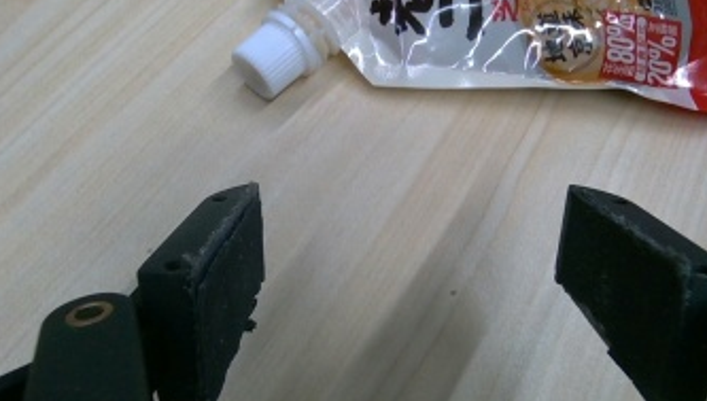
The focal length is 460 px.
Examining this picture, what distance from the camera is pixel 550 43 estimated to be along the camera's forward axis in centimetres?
14.2

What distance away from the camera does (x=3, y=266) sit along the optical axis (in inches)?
4.68

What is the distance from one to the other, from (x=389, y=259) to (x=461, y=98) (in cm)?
6.0

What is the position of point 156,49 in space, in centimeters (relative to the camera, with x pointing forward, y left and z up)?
(14.5, 6.2, 4.7)

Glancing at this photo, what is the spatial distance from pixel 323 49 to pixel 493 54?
53 millimetres

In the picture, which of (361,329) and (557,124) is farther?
(557,124)

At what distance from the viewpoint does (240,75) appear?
0.473ft

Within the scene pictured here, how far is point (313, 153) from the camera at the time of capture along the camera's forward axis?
5.40 inches

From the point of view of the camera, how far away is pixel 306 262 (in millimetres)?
126

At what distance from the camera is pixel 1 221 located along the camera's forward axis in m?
0.123

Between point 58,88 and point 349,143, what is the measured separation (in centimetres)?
8.7

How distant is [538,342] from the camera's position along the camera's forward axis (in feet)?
0.406

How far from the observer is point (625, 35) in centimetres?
14.4

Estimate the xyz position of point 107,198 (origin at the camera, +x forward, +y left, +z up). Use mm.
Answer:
(127, 67, 1)

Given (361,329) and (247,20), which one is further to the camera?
(247,20)

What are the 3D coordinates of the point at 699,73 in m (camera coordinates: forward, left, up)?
(0.146, -0.115, 0.042)

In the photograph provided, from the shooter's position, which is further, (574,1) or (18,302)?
(574,1)

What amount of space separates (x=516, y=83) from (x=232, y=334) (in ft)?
0.371

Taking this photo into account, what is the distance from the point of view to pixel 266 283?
0.404 feet

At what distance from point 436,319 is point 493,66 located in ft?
0.261

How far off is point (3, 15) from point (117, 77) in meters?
0.042
